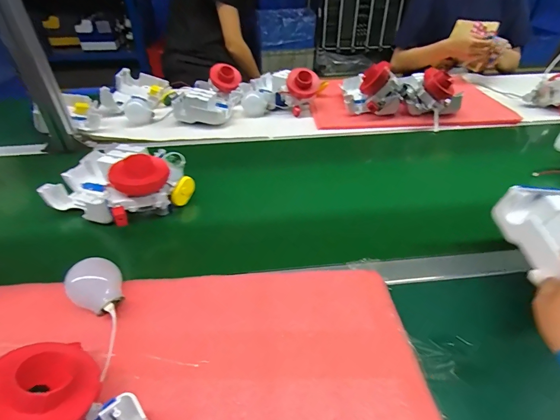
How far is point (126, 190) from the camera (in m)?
0.518
